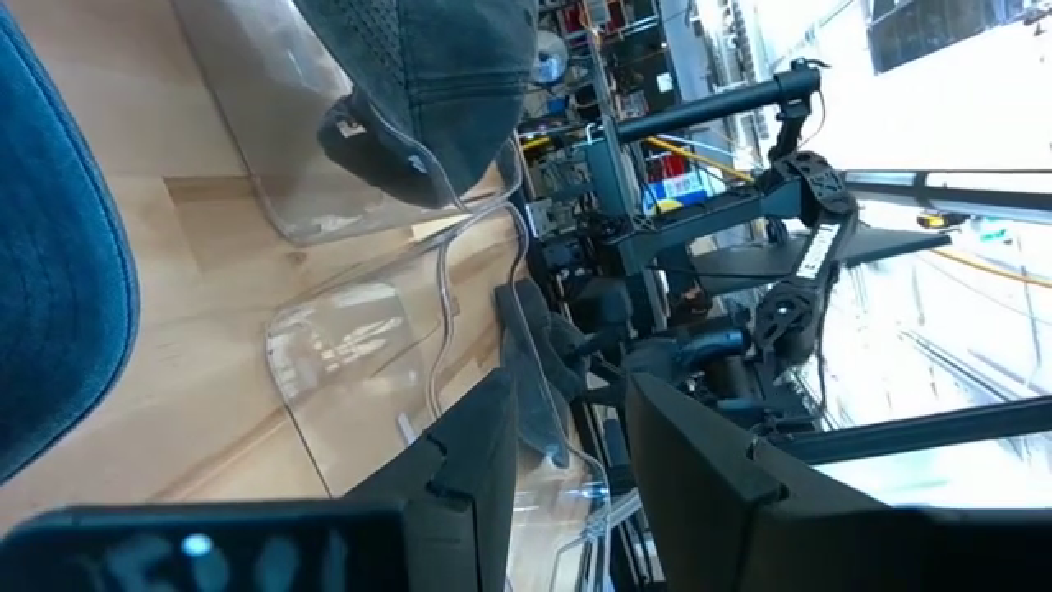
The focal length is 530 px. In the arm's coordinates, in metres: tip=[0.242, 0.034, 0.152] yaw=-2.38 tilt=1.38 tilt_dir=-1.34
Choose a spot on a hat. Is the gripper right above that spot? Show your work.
Hat: at (68, 268)
Where the gripper would land: (48, 493)
Gap right in the image ≈ -0.043 m, ignoring height (the point only appears right of the landing spot because of the viewpoint)
Gap up in the image ≈ 0.041 m
Image right, in the arm's axes = (cos(yaw), sin(yaw)) = (cos(-2.38), sin(-2.38)) = (-0.724, -0.690)
Image up, in the arm's axes = (-sin(yaw), cos(yaw)) = (0.690, -0.724)
Move = gap right × image right + gap up × image up = -0.043 × (-0.724, -0.690) + 0.041 × (0.690, -0.724) = (0.059, 0.000) m
Goal = tip + move = (0.242, 0.034) + (0.059, 0.000) = (0.301, 0.034) m
Length of the move = √(0.059² + 0.000²) = 0.059 m
Lined up (within 0.02 m)? 0.059 ≥ 0.02, so no
